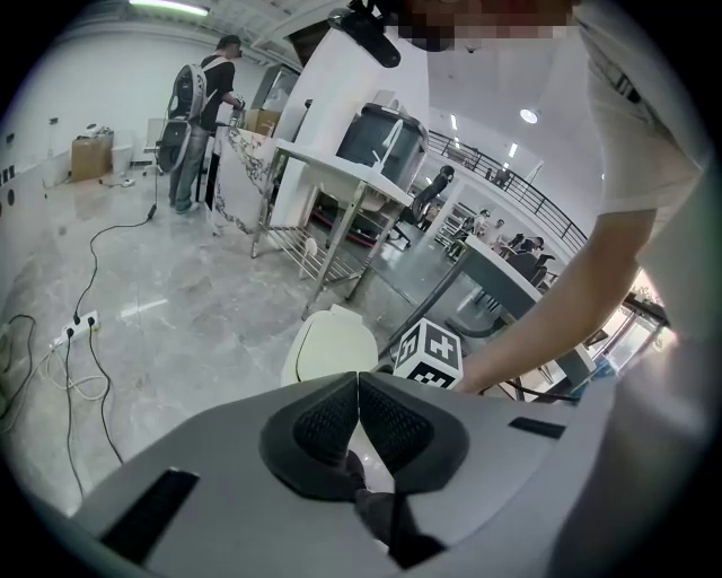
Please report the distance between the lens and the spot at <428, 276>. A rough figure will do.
The spot at <428, 276> has a depth from the camera of 66 in.
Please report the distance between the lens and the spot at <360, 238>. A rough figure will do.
The spot at <360, 238> has a depth from the camera of 53 in.
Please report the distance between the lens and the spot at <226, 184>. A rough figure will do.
The spot at <226, 184> has a depth from the camera of 36 in.
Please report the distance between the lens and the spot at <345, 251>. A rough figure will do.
The spot at <345, 251> has a depth from the camera of 47 in.
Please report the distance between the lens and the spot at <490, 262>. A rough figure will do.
The spot at <490, 262> has a depth from the camera of 18 in.
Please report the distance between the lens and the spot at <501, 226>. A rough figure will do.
The spot at <501, 226> has a depth from the camera of 181 in.
